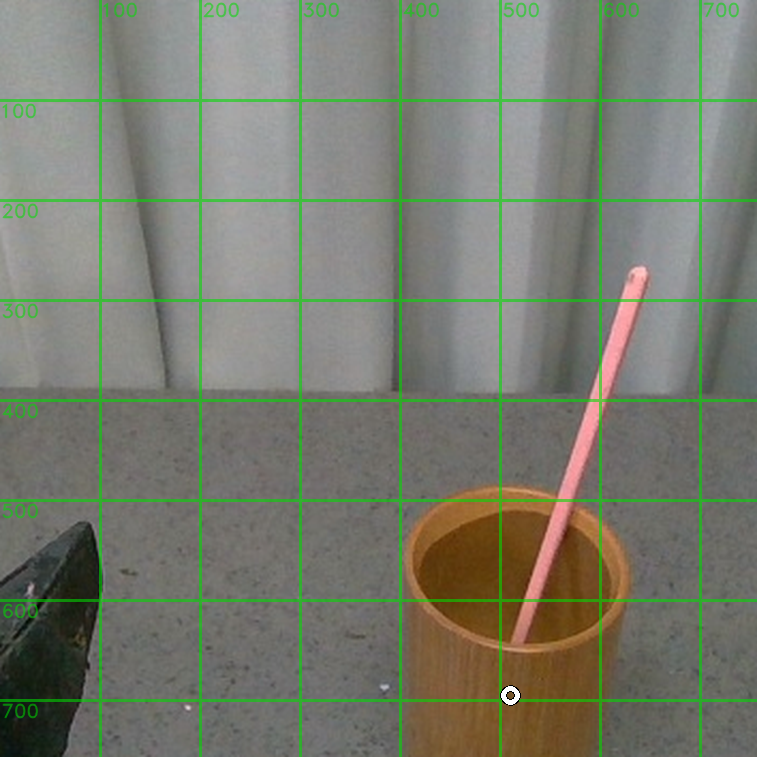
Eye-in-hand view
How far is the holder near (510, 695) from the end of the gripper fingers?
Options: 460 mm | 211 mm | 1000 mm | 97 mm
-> 211 mm
